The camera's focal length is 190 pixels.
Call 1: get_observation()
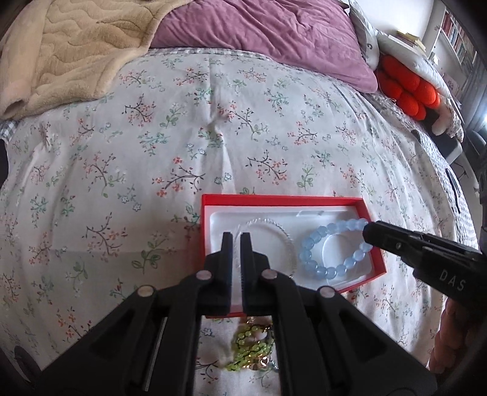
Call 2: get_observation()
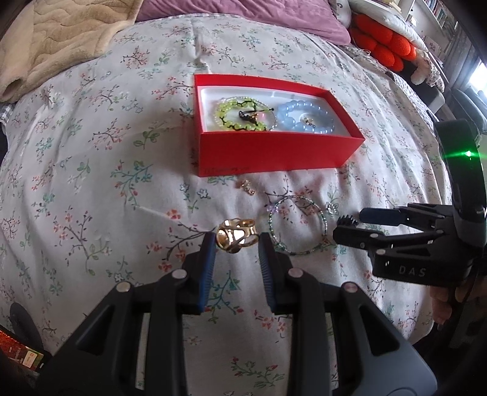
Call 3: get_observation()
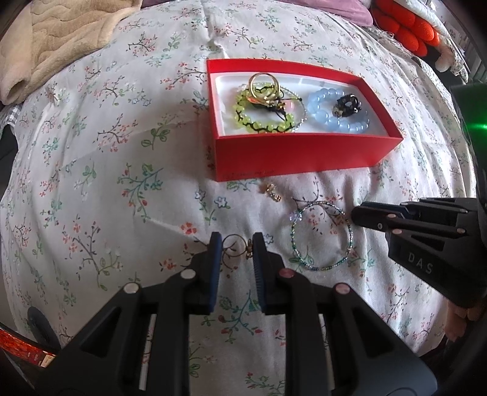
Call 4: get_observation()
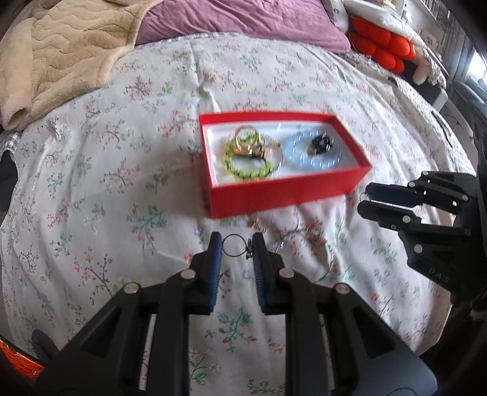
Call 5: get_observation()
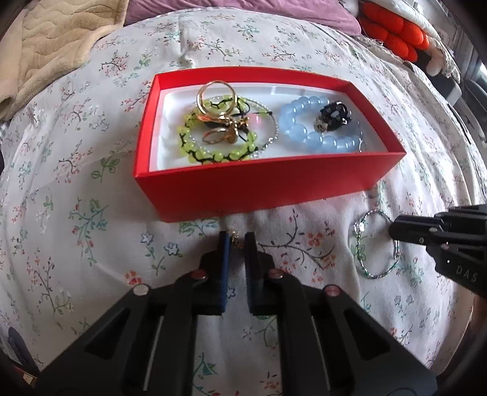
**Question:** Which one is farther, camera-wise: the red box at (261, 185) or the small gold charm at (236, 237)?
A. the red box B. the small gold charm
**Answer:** B

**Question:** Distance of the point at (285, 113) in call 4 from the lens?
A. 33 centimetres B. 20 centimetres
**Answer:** B

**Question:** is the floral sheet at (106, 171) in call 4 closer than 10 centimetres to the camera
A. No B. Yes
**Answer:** A

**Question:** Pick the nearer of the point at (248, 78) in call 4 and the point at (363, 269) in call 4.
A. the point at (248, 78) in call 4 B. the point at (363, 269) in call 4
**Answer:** B

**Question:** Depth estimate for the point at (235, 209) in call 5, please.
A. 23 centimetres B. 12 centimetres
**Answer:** B

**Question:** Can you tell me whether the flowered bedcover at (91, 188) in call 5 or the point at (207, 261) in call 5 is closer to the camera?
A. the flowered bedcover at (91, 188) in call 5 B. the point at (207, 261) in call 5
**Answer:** B

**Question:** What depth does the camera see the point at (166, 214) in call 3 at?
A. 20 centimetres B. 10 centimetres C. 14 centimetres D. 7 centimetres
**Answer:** C

